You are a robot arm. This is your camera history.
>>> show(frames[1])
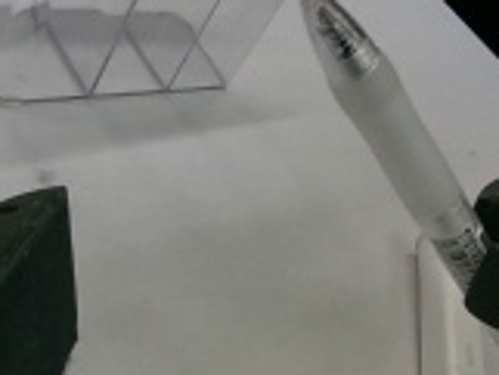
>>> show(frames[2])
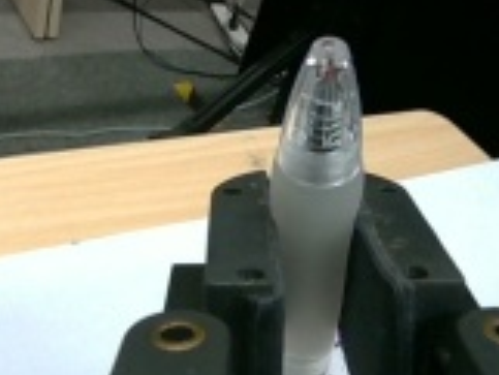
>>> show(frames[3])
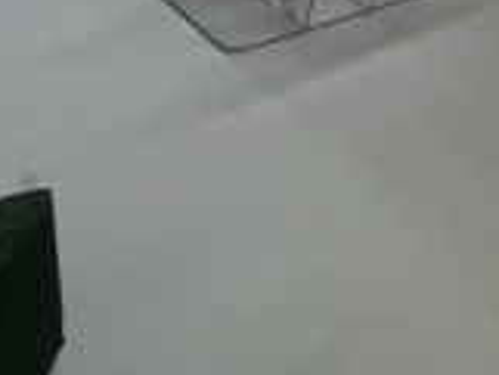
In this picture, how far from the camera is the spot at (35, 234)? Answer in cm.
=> 9 cm.
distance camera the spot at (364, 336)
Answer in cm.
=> 20 cm.
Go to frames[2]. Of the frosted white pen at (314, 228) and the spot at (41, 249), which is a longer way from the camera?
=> The spot at (41, 249).
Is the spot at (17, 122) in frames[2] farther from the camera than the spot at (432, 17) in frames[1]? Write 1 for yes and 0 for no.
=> 1
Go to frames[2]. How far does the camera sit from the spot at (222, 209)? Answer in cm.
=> 10 cm.
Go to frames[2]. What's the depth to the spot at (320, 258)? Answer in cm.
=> 10 cm.
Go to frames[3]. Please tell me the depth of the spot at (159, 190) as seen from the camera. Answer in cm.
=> 22 cm.
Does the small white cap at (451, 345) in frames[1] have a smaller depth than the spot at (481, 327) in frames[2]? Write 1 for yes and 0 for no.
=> 0
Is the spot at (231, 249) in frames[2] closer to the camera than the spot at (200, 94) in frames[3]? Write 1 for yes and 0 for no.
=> 1
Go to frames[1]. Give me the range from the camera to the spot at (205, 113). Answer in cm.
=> 32 cm.
